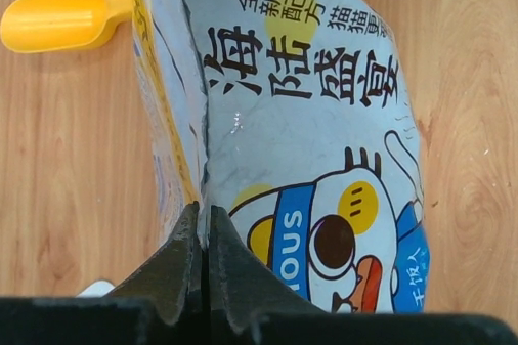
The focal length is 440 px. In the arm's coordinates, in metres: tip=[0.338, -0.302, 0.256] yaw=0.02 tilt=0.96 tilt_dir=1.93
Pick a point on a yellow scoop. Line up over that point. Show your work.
Yellow scoop: at (66, 17)
Where the gripper would land: (327, 182)
Gap right in the image ≈ -0.230 m
Gap up in the image ≈ 0.147 m
Image right, in the arm's axes = (cos(yaw), sin(yaw)) = (cos(0.02), sin(0.02)) = (1.000, 0.020)
Image up, in the arm's axes = (-sin(yaw), cos(yaw)) = (-0.020, 1.000)
Move = gap right × image right + gap up × image up = -0.230 × (1.000, 0.020) + 0.147 × (-0.020, 1.000) = (-0.233, 0.142) m
Target = tip + move = (0.338, -0.302) + (-0.233, 0.142) = (0.105, -0.160) m
Distance to move = √((-0.233)² + 0.142²) = 0.273 m
Lined up before moving (within 0.02 m)? 0.273 ≥ 0.02, so no
